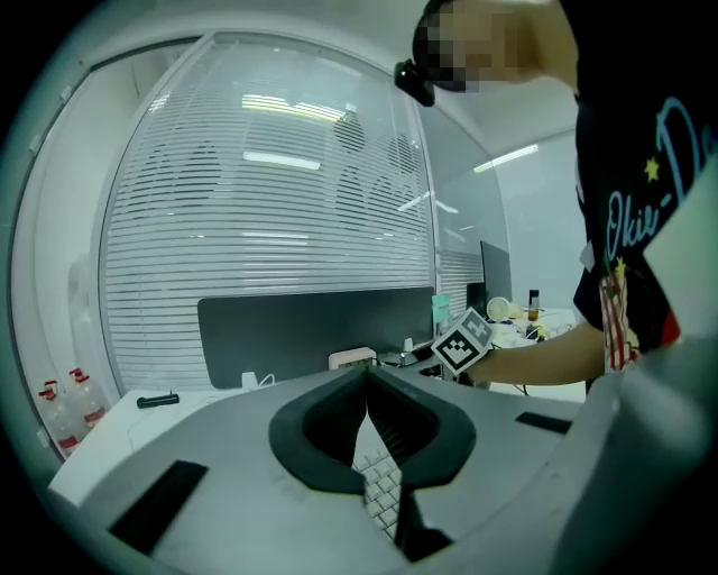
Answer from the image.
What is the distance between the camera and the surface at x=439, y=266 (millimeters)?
773 mm.

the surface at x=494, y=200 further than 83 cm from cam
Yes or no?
Yes.

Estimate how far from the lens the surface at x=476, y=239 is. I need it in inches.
40.6 in.

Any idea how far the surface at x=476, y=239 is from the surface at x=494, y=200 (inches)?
28.5 in.

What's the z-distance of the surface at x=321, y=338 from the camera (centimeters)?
46.3 cm.

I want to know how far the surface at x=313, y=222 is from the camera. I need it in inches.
20.3 in.

